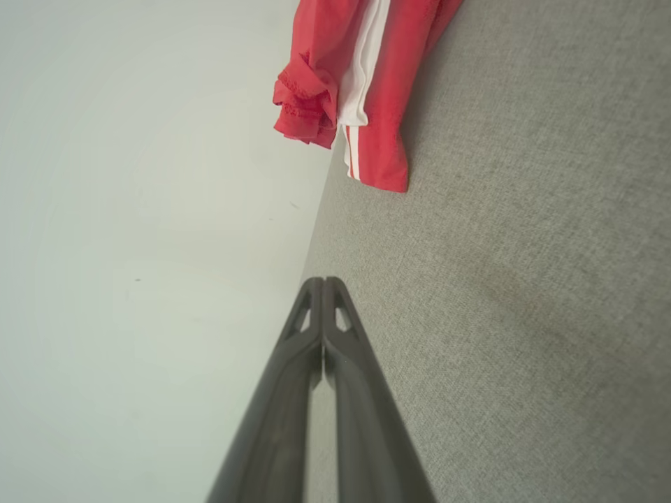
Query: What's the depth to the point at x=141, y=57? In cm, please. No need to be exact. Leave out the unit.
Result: 45
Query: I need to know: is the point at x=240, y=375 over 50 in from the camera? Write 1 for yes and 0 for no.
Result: 0
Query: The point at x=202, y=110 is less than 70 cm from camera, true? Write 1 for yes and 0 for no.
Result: 1
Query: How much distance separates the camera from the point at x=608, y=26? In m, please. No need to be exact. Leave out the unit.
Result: 0.13
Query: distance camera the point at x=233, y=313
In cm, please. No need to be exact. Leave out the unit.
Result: 61
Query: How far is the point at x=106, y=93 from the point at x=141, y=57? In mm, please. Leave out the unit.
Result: 68
